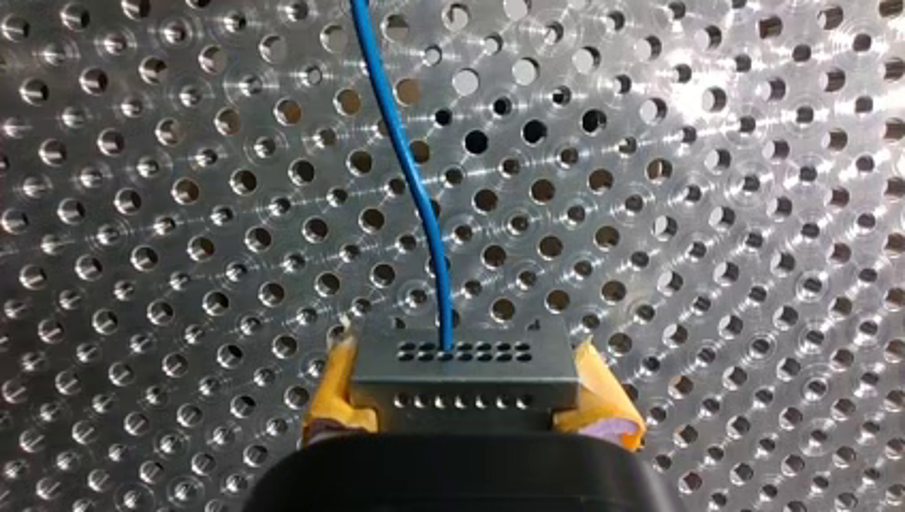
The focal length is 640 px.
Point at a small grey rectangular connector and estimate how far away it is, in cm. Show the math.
Location: (491, 387)
Edges: (352, 381), (576, 376)
Apparent span = sqrt((576 - 352)^2 + (381 - 376)^2) = 224 px
True span ≈ 4.3 cm
Depth = focal length * true span / apparent span = 640 * 4.3 / 224 = 12.3 cm
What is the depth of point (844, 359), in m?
0.240
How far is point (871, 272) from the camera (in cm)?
23.2
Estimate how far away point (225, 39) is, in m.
0.209
